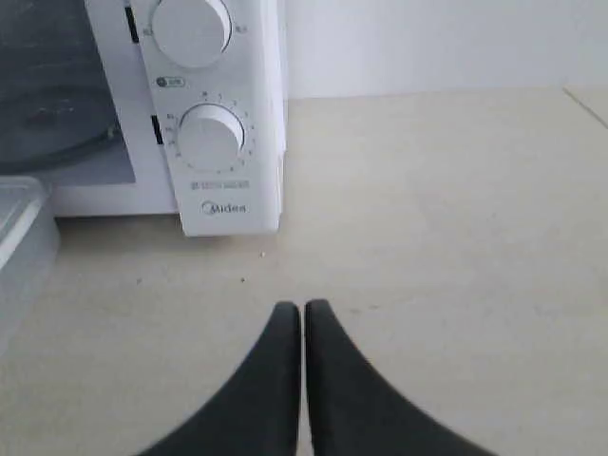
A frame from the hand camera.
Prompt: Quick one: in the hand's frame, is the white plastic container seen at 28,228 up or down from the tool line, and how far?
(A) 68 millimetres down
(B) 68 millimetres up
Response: (A) 68 millimetres down

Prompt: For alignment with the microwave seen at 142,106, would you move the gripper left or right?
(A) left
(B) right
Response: (A) left

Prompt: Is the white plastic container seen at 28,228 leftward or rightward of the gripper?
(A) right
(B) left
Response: (B) left

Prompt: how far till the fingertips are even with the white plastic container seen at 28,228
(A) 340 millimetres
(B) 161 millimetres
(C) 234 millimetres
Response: (C) 234 millimetres

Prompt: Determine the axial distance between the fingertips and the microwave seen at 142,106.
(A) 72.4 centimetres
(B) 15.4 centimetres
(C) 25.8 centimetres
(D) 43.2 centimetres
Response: (C) 25.8 centimetres

